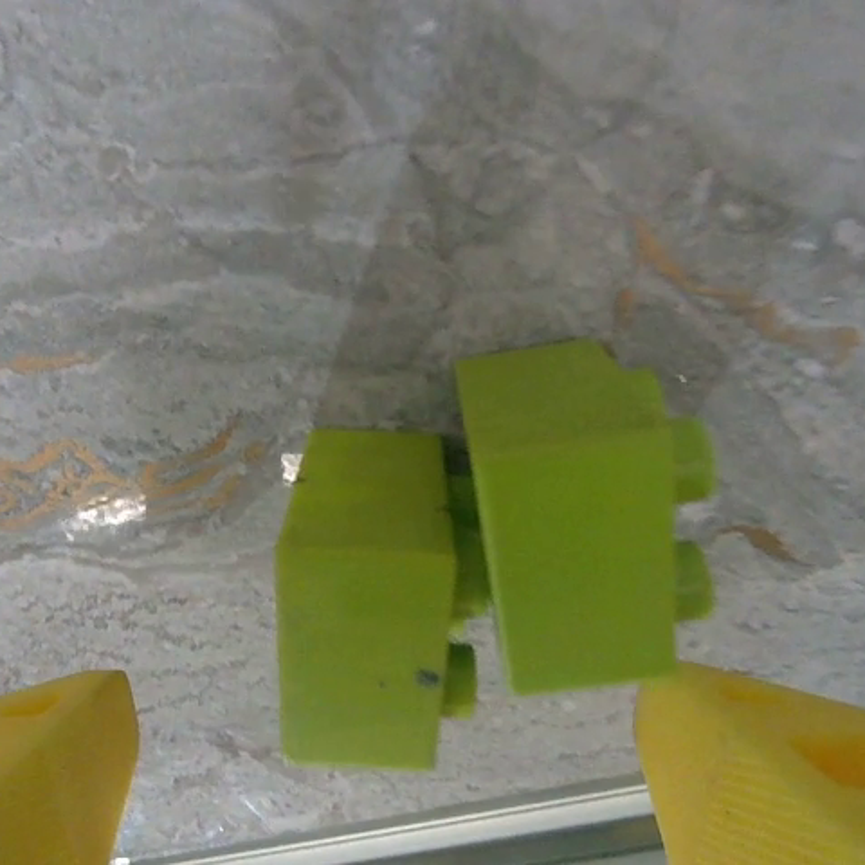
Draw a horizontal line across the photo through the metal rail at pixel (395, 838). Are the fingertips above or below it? The fingertips appear above the metal rail at pixel (395, 838) in the photo.
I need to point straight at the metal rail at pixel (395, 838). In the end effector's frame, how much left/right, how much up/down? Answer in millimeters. The gripper should go 2 millimeters right and 56 millimeters down.
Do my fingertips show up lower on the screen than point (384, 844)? No.
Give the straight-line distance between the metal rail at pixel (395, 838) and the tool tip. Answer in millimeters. That's about 59 millimeters.
